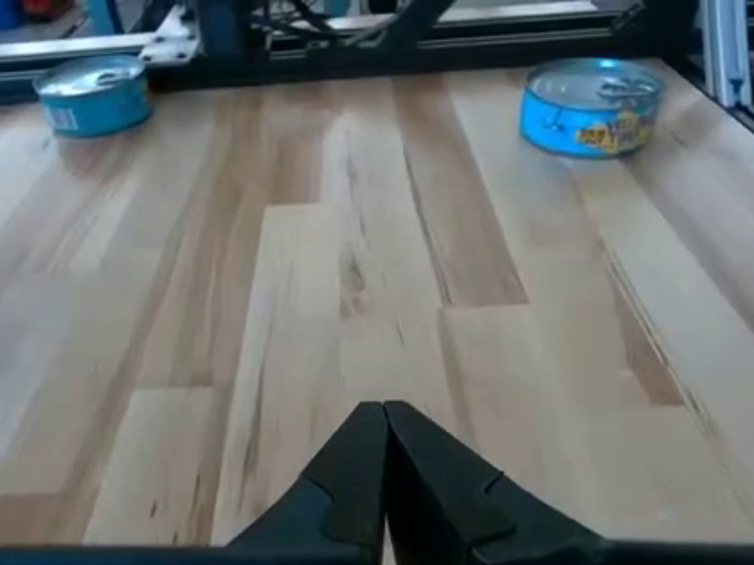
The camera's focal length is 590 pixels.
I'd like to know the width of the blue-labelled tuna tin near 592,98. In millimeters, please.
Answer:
80 mm.
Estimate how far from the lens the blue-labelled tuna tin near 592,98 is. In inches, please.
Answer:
14.2 in.
